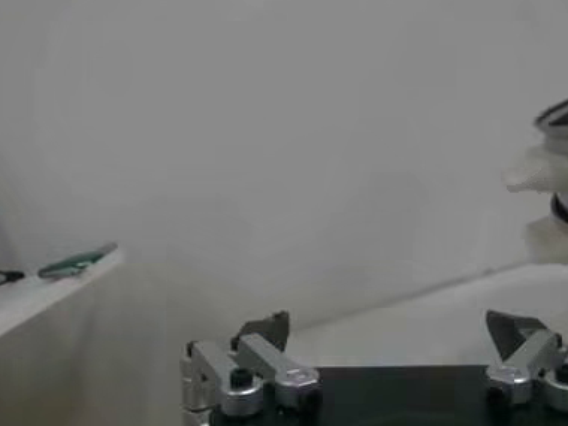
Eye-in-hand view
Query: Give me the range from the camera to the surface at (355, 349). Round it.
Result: 0.62 metres
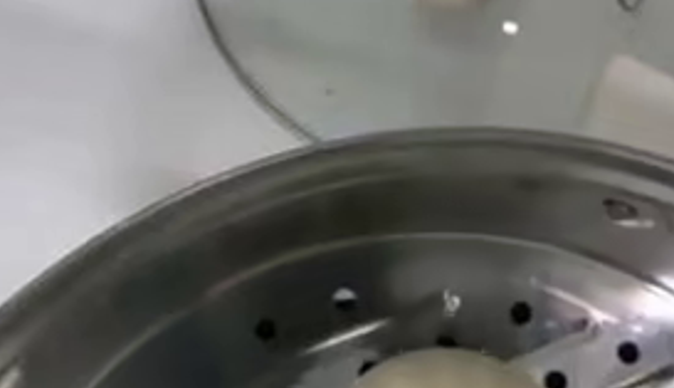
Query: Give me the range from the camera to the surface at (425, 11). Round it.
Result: 0.44 metres
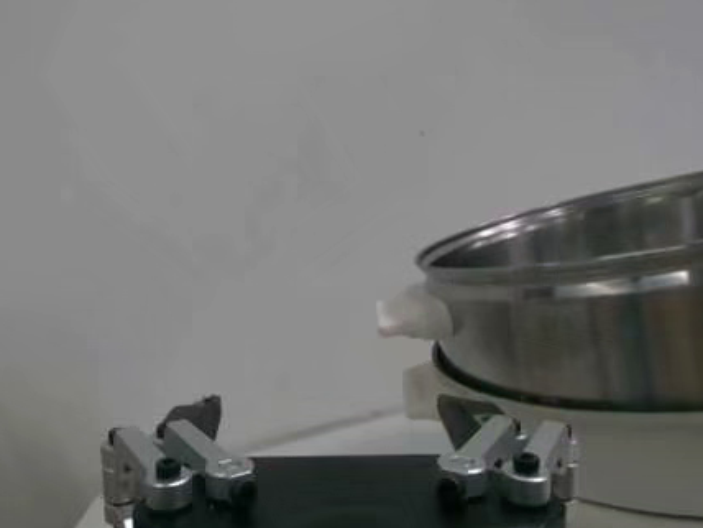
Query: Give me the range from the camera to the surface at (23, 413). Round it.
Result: 0.65 metres
